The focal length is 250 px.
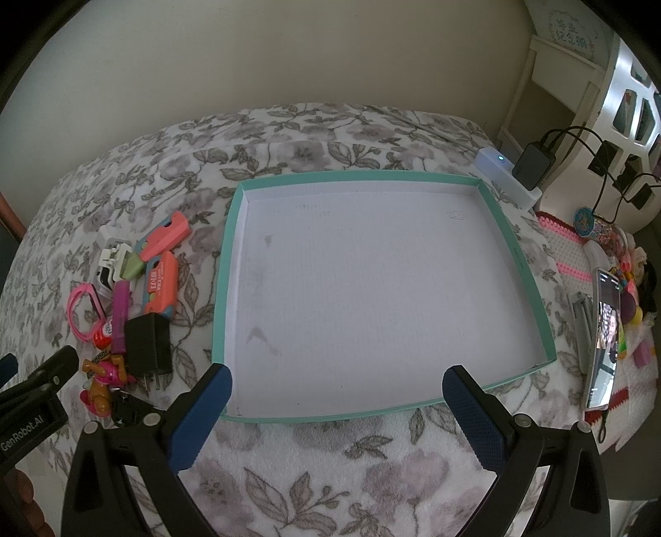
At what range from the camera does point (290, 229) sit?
0.819ft

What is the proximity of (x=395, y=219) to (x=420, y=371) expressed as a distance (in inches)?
6.12

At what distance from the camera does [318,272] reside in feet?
0.751

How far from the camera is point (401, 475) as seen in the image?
0.155 meters

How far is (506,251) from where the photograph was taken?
0.236 m

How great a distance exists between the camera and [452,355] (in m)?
0.196

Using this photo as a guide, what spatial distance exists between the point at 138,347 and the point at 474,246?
1.136ft

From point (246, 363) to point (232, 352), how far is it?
1.5cm

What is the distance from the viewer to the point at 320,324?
208 millimetres

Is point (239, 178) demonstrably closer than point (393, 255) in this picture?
No

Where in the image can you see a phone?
[603,339]

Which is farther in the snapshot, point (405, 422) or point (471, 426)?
point (405, 422)

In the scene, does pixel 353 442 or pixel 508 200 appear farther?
pixel 508 200

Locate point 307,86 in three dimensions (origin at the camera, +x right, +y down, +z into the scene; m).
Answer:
(-0.056, -0.415, 0.390)

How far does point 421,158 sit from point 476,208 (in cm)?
10.7

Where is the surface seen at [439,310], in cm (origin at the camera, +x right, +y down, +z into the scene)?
(9.3, 1.7, 21.4)

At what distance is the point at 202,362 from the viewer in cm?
19.4

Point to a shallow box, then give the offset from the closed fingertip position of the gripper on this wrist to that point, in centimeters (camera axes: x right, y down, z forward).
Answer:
[225,289], offset (-9.3, -3.8, 7.0)

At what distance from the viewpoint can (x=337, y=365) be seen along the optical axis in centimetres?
19.4
